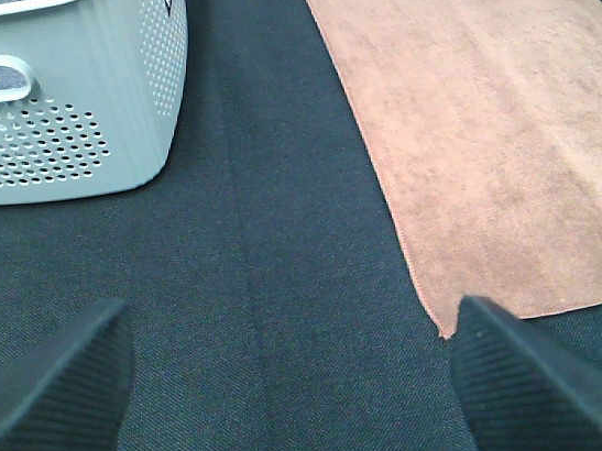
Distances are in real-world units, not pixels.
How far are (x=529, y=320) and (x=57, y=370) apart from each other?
36.2 cm

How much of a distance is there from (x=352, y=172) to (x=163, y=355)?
216 mm

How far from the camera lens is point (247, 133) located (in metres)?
0.501

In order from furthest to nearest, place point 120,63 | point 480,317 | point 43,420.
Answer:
point 120,63 → point 480,317 → point 43,420

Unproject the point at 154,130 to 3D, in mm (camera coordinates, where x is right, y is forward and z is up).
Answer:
(-116, 427, 76)

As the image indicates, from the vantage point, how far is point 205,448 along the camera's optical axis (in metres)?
0.338

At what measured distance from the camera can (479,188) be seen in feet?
1.505

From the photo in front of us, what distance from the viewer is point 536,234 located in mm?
430

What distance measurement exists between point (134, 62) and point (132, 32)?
0.065 feet

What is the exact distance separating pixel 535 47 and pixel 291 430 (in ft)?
1.508

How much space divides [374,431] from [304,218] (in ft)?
0.557

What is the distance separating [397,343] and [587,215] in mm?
194

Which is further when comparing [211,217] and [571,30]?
[571,30]

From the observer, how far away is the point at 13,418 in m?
0.074

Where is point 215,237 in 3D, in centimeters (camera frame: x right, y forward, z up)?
(-6.8, 43.1, -0.9)

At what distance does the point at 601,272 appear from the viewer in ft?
1.336

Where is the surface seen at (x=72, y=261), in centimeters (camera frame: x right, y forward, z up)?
(-17.7, 42.1, -2.7)

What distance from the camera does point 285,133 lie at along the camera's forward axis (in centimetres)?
50.0

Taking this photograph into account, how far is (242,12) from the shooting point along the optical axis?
2.024ft

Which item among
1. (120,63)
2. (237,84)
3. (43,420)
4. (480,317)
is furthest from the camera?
(237,84)

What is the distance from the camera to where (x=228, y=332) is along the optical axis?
15.03 inches

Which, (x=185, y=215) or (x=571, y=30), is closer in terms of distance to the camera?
(x=185, y=215)

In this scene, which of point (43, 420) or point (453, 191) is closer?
point (43, 420)
